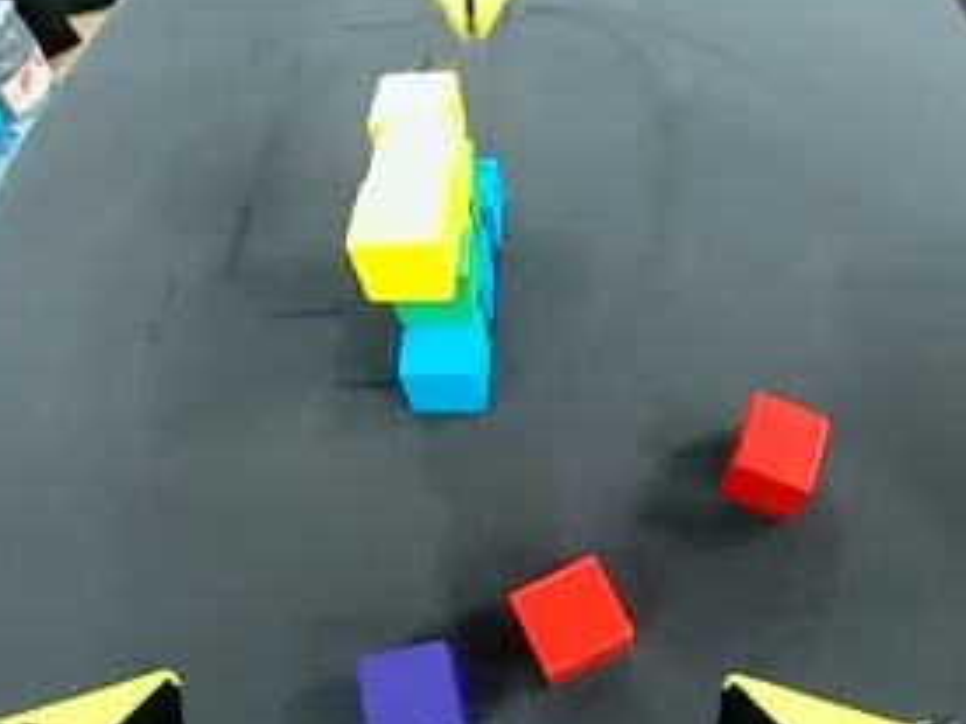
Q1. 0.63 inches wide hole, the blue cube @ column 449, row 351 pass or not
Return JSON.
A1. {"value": false}

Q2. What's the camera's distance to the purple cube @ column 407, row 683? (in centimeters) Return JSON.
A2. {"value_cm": 22.1}

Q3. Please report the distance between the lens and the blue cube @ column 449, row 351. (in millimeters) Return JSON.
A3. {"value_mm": 272}

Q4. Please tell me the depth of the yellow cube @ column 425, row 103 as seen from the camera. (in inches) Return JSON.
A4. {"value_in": 10.0}

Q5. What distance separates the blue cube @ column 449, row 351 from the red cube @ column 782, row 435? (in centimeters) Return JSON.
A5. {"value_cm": 12.5}

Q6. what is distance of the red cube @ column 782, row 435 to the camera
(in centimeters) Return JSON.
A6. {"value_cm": 23.9}

